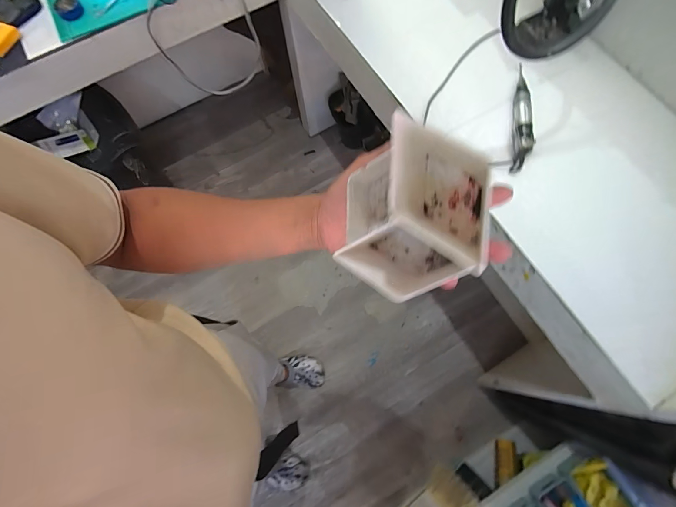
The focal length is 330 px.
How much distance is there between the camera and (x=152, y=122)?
64.33 inches

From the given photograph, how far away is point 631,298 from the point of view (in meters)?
0.686

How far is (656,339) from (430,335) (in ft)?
2.402

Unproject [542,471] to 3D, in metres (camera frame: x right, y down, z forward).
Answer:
(0.555, 0.592, 0.898)

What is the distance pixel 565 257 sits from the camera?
0.777 meters

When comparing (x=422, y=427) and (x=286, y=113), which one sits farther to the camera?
(x=286, y=113)

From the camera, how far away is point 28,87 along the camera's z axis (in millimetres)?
848

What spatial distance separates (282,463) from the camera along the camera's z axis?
1159 millimetres

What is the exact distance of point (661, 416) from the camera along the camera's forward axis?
0.511 meters

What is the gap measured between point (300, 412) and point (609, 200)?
1149 millimetres

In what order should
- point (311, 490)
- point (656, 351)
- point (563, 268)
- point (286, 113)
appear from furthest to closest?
1. point (286, 113)
2. point (311, 490)
3. point (563, 268)
4. point (656, 351)

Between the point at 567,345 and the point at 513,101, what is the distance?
498mm

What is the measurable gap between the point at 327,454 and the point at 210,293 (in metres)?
0.767

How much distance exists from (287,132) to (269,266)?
0.709 metres

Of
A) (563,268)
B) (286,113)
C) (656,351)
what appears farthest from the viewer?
(286,113)

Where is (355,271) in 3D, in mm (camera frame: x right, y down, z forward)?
(13, 13, 242)

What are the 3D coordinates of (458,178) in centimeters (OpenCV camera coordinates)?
(10.2, -6.4, 27.9)

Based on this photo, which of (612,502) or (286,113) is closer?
(612,502)

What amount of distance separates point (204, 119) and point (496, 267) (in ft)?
5.107

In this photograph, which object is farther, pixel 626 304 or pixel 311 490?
pixel 311 490

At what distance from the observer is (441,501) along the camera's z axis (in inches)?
16.06

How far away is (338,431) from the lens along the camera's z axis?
1.228 m

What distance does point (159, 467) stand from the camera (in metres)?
0.213
